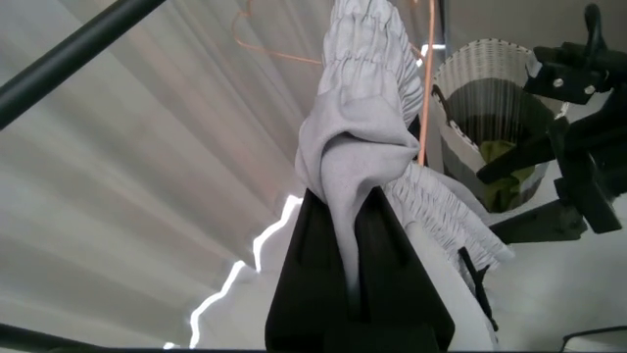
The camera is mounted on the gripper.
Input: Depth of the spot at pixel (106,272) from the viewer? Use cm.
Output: about 105.1 centimeters
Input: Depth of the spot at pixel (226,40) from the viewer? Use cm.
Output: about 104.8 centimeters
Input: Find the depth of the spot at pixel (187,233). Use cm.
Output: about 121.4 centimeters
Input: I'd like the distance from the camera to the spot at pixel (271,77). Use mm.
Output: about 1201 millimeters
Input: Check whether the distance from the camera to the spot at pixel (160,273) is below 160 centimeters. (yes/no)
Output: yes
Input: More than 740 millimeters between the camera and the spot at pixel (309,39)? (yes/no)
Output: yes
